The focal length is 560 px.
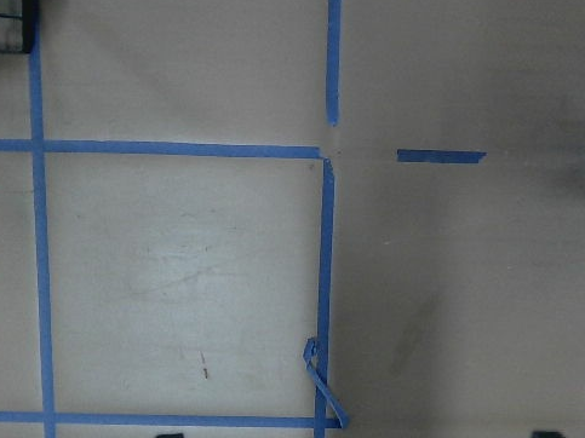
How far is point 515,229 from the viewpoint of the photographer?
46.6cm

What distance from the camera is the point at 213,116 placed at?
46.2 cm

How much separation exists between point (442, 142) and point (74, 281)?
1.085 feet

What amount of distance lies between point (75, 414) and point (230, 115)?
29.6 cm

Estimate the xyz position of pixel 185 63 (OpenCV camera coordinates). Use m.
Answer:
(-0.085, -0.125, 0.457)

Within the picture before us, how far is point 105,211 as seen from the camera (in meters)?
0.475

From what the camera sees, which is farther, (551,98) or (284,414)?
(284,414)

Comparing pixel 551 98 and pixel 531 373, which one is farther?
pixel 531 373

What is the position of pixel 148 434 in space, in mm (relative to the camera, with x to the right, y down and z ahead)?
(-128, 192, 500)

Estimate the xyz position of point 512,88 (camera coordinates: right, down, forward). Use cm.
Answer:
(18.0, -10.6, 45.2)

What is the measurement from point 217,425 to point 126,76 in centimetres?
30.7

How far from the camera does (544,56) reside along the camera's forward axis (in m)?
0.448

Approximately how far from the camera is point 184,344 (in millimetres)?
488

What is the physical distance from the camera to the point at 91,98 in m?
0.463

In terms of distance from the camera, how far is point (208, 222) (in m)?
0.473

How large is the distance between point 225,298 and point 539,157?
28.9 cm

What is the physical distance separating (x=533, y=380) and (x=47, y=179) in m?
0.450

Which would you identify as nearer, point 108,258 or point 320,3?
point 320,3

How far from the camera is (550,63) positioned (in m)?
0.448

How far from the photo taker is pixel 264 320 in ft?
1.585

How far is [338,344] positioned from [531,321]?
169 mm
